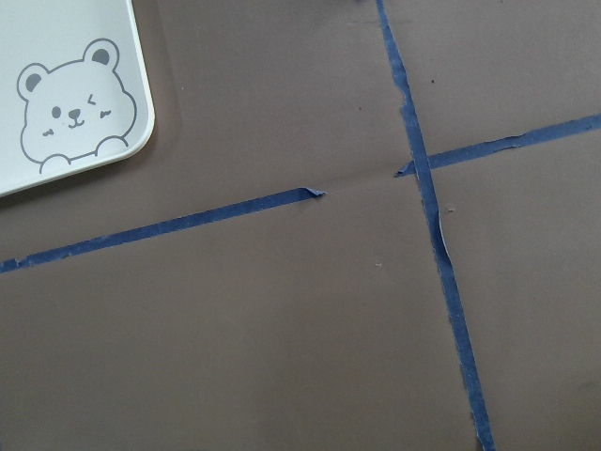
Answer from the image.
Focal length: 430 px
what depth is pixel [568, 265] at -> 29.3 centimetres
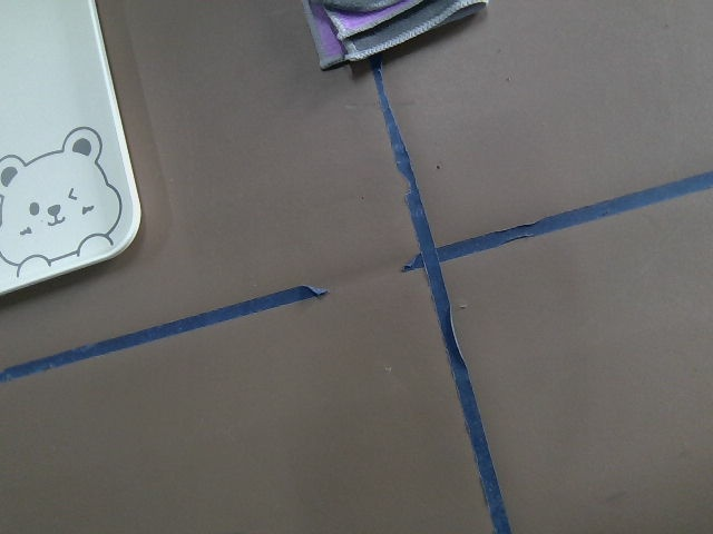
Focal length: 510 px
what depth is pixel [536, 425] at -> 32.1 centimetres
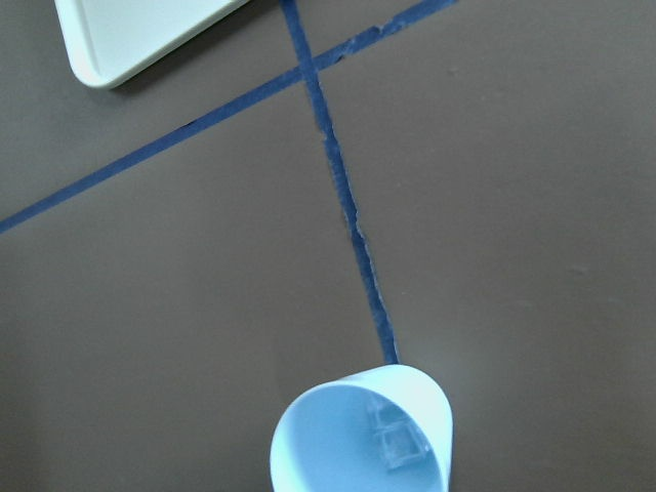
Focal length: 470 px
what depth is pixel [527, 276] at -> 24.9 centimetres
